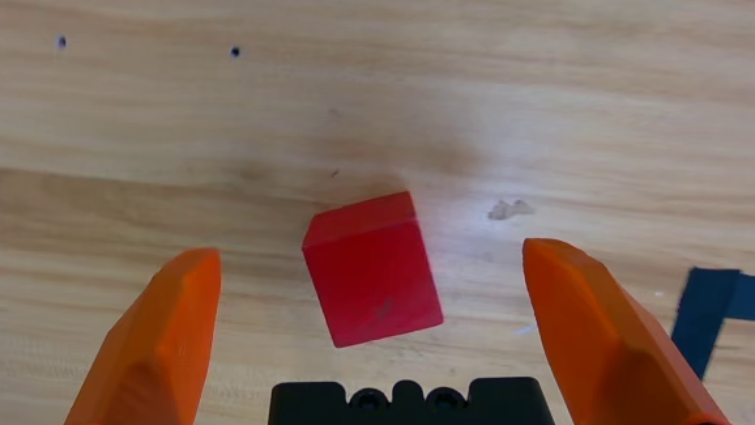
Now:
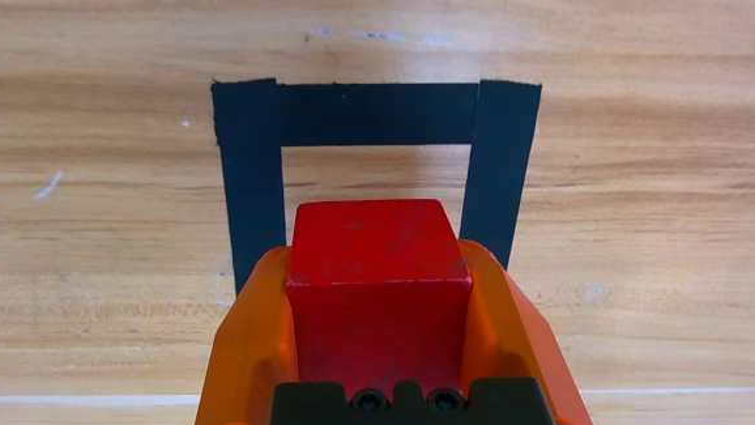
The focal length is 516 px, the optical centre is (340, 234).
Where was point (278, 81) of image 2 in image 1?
[741, 272]
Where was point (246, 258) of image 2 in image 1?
hidden
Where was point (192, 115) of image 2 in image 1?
[667, 288]
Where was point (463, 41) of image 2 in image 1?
out of view
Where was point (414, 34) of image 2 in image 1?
out of view
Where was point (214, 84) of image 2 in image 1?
[694, 269]
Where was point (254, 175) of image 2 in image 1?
[695, 337]
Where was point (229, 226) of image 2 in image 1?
hidden
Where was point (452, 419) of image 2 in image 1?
on the gripper
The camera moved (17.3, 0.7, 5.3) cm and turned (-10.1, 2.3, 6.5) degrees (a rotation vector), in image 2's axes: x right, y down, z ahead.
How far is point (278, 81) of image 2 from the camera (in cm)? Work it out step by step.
Match in image 1: (741, 272)
Lens distortion: small
Corrected for the turn = (741, 272) rotated by (10.1, -2.3, -6.5) degrees = (709, 137)
Disparity in x = 709 - 278 = 431 px
Pixels from centre = 709 - 340 = 369 px
Depth = (focal length * move right - pixels from centre * move ahead) / disparity = (516 * 17.3 - 369 * 5.3) / 431 = (8926.8 - 1955.7) / 431 = 6971.1 / 431 = 16.2 cm
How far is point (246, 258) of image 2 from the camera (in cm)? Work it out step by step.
Match in image 1: hidden, so can't triangulate
Depth by eye: about 18.7 cm
